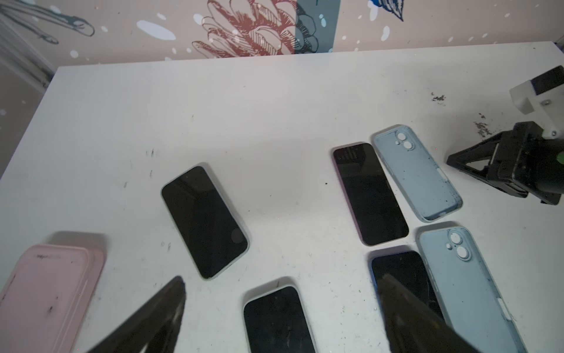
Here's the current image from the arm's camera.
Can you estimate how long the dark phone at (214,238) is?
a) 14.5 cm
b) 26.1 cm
a
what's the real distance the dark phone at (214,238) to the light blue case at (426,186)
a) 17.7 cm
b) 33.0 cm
b
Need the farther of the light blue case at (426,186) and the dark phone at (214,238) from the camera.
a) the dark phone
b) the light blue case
b
